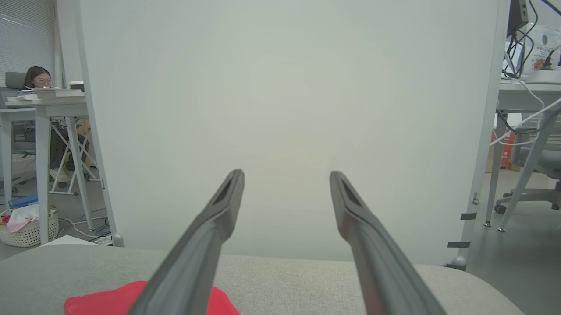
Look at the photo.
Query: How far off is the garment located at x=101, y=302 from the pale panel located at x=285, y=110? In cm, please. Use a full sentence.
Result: From the pale panel located at x=285, y=110 to the garment located at x=101, y=302 it is 56 centimeters.
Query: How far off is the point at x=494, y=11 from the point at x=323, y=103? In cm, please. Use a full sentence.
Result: From the point at x=323, y=103 to the point at x=494, y=11 it is 48 centimeters.
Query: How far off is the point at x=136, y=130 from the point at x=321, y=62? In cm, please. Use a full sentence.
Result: From the point at x=321, y=62 to the point at x=136, y=130 it is 62 centimeters.
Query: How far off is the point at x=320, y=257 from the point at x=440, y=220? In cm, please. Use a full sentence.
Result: From the point at x=440, y=220 to the point at x=320, y=257 it is 38 centimeters.
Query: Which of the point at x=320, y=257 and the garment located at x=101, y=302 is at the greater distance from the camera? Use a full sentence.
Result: Between the point at x=320, y=257 and the garment located at x=101, y=302, the one lying at greater depth is the point at x=320, y=257.
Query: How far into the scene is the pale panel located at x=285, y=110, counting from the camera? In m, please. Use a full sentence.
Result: Relative to the camera, the pale panel located at x=285, y=110 sits at a depth of 0.62 meters.
